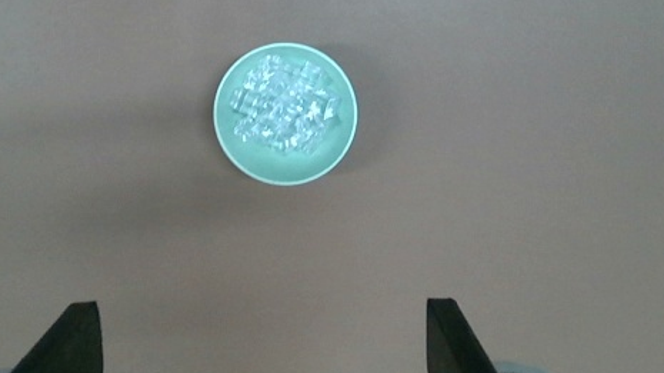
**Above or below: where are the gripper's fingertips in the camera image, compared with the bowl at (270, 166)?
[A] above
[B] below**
B

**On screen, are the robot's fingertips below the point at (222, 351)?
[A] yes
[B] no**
B

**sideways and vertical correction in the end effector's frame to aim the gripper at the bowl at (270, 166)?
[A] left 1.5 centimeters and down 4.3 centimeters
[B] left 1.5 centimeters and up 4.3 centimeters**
A

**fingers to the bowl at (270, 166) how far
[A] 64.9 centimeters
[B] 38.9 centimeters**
B

